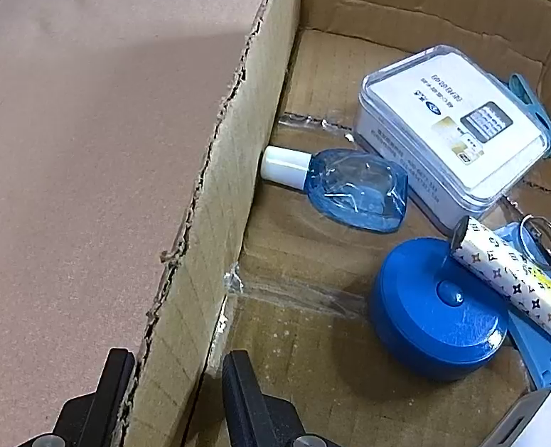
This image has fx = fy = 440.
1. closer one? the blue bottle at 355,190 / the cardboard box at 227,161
cardboard box
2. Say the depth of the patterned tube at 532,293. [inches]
5.1
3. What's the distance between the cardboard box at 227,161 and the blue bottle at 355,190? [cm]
6.7
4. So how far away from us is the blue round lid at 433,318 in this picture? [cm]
12.7
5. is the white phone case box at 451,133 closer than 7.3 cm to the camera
No
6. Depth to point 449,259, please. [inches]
5.6
